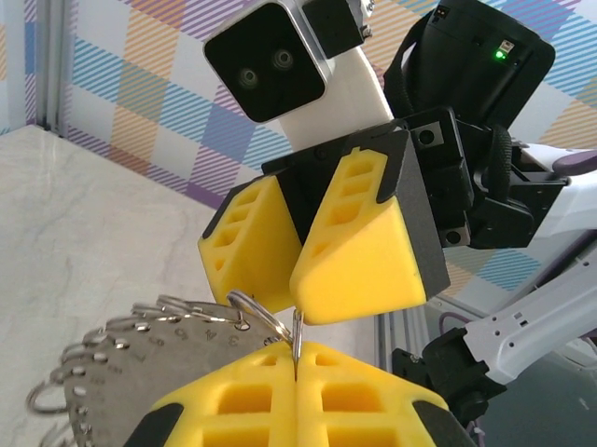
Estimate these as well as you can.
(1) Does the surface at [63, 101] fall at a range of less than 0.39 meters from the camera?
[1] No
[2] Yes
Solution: 1
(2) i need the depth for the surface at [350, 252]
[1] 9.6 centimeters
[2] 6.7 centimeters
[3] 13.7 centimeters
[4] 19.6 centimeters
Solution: 1
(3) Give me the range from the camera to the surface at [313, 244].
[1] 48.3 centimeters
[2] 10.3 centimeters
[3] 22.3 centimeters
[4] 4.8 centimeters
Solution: 2
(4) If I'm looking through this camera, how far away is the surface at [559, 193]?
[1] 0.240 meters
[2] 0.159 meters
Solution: 1
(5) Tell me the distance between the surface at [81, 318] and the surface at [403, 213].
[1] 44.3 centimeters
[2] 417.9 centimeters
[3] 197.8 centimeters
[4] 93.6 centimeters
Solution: 1
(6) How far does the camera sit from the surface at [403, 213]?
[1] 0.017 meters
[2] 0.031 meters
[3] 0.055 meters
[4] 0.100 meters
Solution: 4
